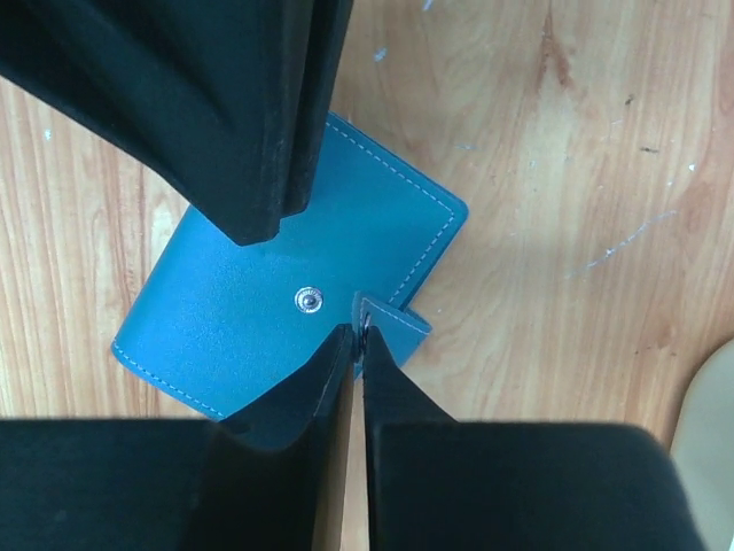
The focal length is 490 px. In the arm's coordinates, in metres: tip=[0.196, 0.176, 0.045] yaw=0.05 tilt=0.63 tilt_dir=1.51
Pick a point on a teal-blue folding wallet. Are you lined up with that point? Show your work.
Teal-blue folding wallet: pixel (240, 307)
Spot straight below the gripper: (355, 325)
Offset right in the image ≈ -0.036 m
Offset up in the image ≈ 0.006 m
Image right, in the arm's axes = (cos(yaw), sin(yaw)) = (cos(0.05), sin(0.05)) = (0.999, 0.050)
Image up, in the arm's axes = (-sin(yaw), cos(yaw)) = (-0.050, 0.999)
Move = offset right * image right + offset up * image up = -0.036 * (0.999, 0.050) + 0.006 * (-0.050, 0.999) = (-0.036, 0.004) m
Goal = tip + move = (0.196, 0.176) + (-0.036, 0.004) = (0.160, 0.180) m
Length of the move = sqrt((-0.036)^2 + 0.004^2) = 0.036 m
Lined up (within 0.02 m)? 0.036 >= 0.02, so no
